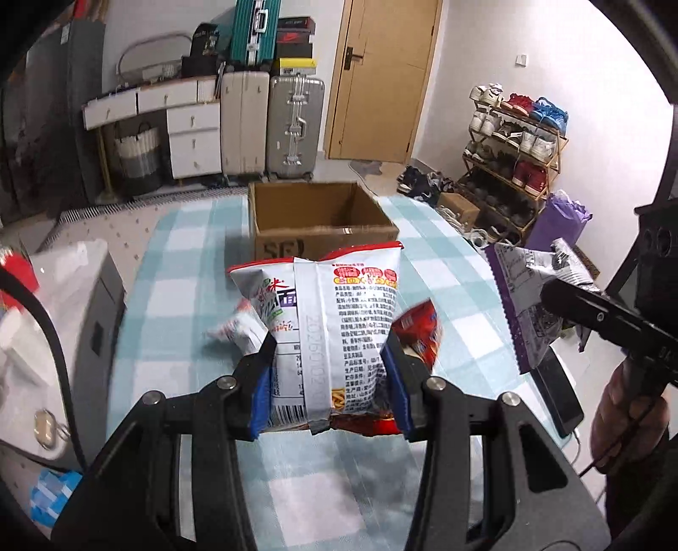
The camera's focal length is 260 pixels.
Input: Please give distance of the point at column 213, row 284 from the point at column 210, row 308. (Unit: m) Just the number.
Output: 0.058
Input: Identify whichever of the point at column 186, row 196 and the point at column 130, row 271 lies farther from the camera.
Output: point at column 186, row 196
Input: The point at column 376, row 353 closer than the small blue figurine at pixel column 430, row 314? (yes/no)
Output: Small blue figurine not visible
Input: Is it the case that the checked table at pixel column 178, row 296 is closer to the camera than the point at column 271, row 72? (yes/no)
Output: Yes
